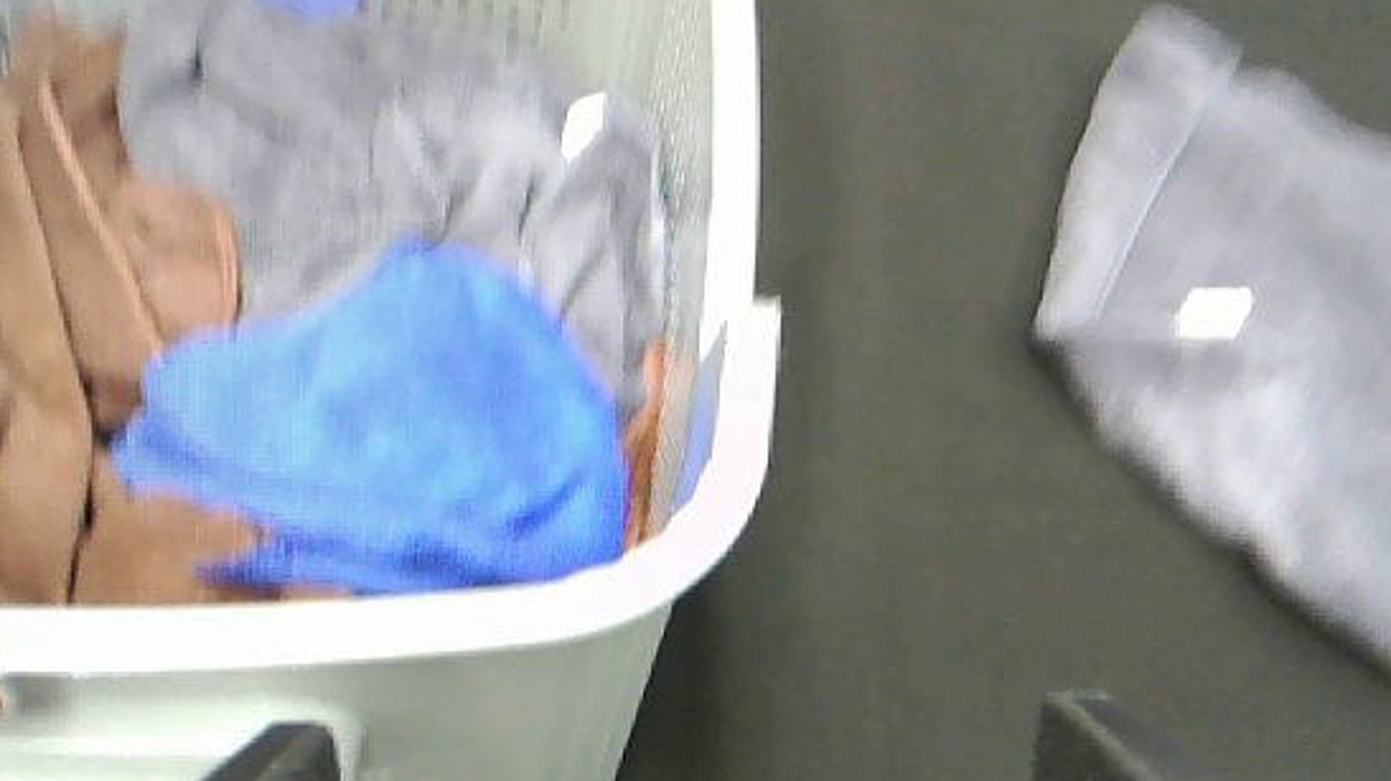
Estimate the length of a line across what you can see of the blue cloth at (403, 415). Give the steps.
Real size ≈ 15.1 cm
Opposite edges: (119, 439), (608, 399)
Size in the image = sqrt((608 - 119)^2 + (439 - 399)^2) = 491 px
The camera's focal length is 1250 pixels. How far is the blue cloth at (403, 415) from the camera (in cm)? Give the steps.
Depth = focal length * real size / size in the image = 1250 * 15.1 / 491 = 38.4 cm
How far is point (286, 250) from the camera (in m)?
0.425
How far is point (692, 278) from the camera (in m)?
0.343
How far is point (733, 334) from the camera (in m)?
0.246
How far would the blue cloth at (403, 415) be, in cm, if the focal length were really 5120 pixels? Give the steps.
Depth = focal length * real size / size in the image = 5120 * 15.1 / 491 = 157.5 cm
